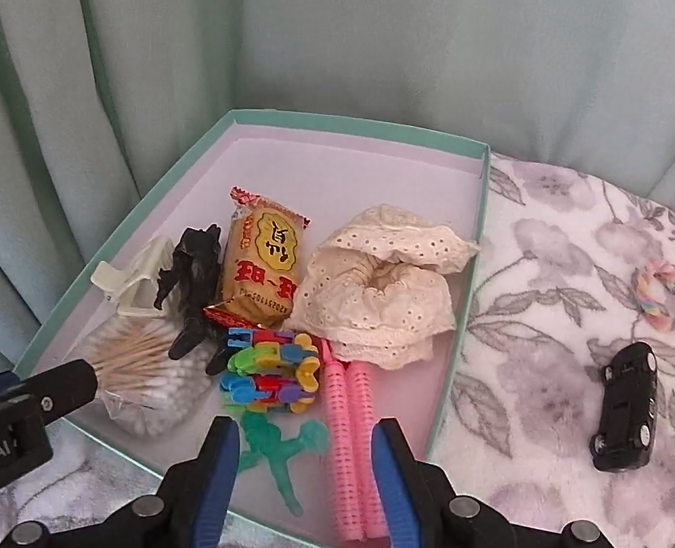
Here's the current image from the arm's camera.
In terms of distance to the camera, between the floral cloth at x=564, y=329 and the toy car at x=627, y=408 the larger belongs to the floral cloth.
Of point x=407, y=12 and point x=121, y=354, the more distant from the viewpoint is point x=407, y=12.
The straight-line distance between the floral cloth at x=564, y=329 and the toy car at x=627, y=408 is 6.5 centimeters.
